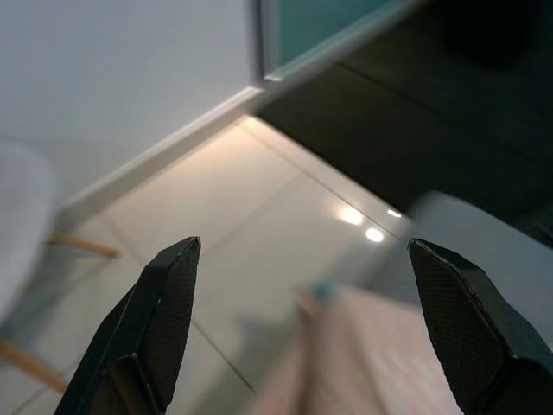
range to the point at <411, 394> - 33.0 cm
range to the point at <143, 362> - 6.7 cm
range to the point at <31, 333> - 86.5 cm
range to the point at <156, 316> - 7.5 cm
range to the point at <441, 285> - 9.1 cm
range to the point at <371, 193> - 106.1 cm
